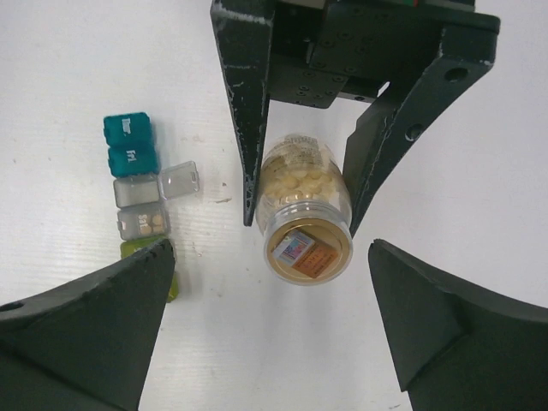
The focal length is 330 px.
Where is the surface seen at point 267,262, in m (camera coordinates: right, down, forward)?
(-0.004, 0.025, 0.151)

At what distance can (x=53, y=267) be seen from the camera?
0.968ft

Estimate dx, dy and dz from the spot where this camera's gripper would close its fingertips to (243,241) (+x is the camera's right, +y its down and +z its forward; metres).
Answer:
(-0.029, 0.015, 0.176)

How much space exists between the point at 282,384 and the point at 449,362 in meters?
0.265

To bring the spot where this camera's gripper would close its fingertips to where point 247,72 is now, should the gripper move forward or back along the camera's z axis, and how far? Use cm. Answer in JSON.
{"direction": "back", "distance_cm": 1.8}

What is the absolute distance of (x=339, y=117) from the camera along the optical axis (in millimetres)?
361

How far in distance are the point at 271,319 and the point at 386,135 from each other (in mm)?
226

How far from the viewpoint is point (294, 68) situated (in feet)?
0.527

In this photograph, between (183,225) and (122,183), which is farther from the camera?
(183,225)

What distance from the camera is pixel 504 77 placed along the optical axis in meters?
0.408

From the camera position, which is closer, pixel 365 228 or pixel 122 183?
pixel 122 183

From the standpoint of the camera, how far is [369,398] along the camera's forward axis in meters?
0.324

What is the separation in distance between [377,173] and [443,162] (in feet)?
0.841

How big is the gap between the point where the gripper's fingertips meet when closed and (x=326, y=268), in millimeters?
27

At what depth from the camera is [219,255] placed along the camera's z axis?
32.0 cm

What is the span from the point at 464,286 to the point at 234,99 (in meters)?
0.110

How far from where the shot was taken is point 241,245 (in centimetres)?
32.5

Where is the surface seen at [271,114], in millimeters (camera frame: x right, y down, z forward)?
(-5, -98, 349)

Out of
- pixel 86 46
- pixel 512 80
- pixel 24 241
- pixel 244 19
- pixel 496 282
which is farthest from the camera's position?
pixel 512 80

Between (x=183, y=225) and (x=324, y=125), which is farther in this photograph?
(x=324, y=125)

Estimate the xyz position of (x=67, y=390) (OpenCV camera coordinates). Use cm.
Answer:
(-4.7, 4.1, 7.4)

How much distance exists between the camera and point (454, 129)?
384mm

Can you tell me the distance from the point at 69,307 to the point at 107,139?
0.845 feet

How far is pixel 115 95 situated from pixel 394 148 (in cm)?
28.6

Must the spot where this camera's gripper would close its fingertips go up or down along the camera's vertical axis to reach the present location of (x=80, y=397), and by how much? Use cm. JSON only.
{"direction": "down", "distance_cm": 2.8}

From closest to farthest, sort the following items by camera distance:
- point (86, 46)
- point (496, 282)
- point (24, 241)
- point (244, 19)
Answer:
point (244, 19), point (24, 241), point (86, 46), point (496, 282)

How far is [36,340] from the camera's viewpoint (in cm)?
6.3
